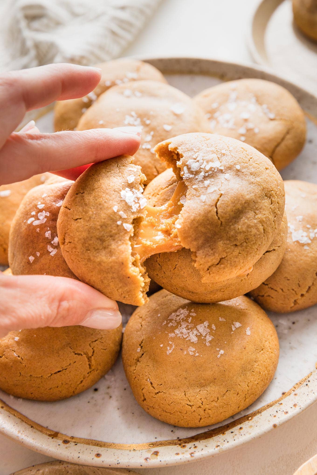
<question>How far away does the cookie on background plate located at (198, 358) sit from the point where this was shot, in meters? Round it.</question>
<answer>0.25 meters.</answer>
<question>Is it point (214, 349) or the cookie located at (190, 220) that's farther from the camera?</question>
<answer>The farther one is point (214, 349).</answer>
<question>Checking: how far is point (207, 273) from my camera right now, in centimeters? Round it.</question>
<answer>I'd estimate 22 centimeters.</answer>
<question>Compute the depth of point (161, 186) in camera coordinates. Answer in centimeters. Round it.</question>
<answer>Around 25 centimeters.</answer>
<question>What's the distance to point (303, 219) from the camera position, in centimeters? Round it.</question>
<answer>I'd estimate 28 centimeters.</answer>
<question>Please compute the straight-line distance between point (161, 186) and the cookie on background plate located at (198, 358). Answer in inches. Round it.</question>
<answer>Somewhere around 3 inches.</answer>
